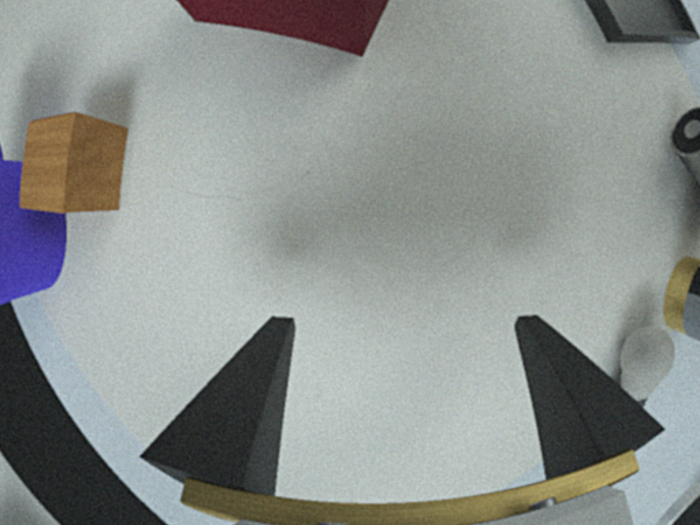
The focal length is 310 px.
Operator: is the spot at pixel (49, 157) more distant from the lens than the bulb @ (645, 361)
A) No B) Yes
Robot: A
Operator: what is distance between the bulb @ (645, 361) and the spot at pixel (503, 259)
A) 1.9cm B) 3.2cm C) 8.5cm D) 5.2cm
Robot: C
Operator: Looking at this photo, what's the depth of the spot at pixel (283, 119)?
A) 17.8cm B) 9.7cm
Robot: B
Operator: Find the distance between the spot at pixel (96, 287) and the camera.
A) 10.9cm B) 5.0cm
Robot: A
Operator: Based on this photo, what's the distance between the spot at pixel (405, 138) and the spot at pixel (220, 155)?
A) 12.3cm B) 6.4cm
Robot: B
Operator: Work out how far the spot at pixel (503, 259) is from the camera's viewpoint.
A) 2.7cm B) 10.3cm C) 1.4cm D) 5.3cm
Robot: B
